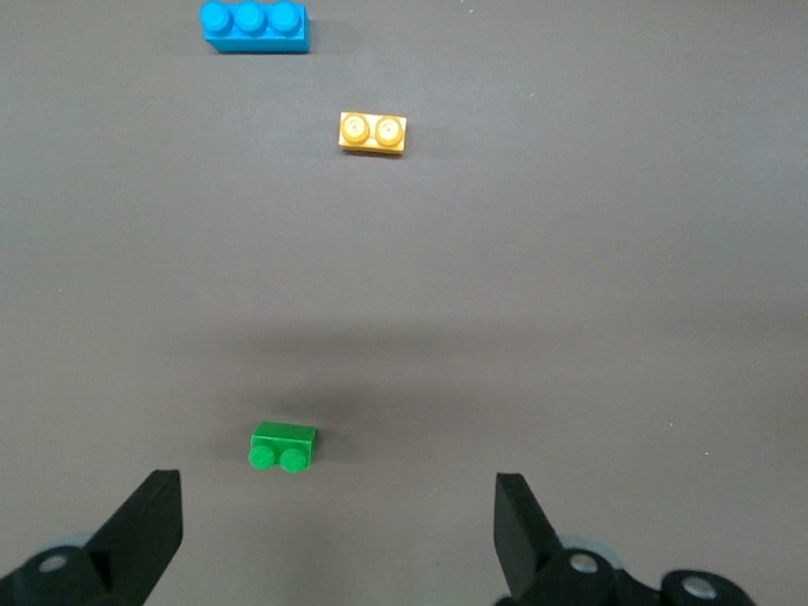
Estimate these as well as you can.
hmm, the green two-stud brick at 285,445... left of my hand or right?

left

hmm, the blue brick at 249,25... left of my hand or right?

left

Ignoring left-right and up-down, how far ahead of the fingers along the gripper's axis is the yellow block at 367,133? Give it in cm. A rough figure will do.

34

How much should the hand move in the plane normal to the approach direction to point right at the yellow block at 367,133? Give it in cm. A rough figure will do. Positive means left and down.

(0, -17)

If the hand keeps moving straight where it points, how far until the fingertips are level with the green two-stud brick at 285,445? Give it in cm. A rough figure will do.

37

What's the remaining forward stroke to the blue brick at 249,25? Give it in cm. A rough figure will do.

33

To aim the TCP right at the blue brick at 249,25, is that up or down in the image?

up

